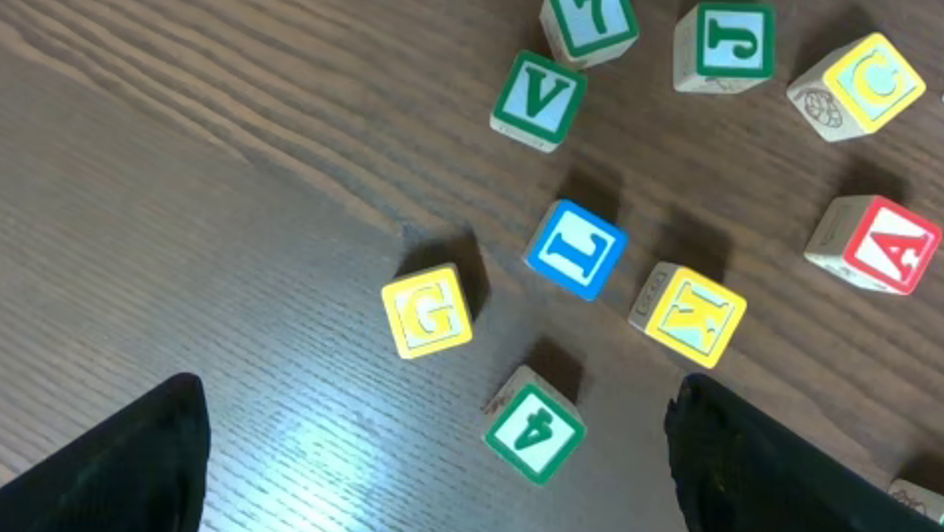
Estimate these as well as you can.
Q1. Which way should you move, and how far in each direction, so you point directly at the cube at pixel [590, 20]?
A1. Move 6.3 cm right and 1.7 cm up.

Q2. how much left or right till im lined up with the yellow block at pixel [425, 305]
A2. From here, 0.2 cm left.

Q3. How much does the wrist need to advance for the fingertips to be even with the cube at pixel [590, 20]?
A3. About 18.9 cm, forward only.

Q4. Approach-axis distance from fingertips to the yellow block at pixel [425, 305], please.
A4. Something like 13.7 cm.

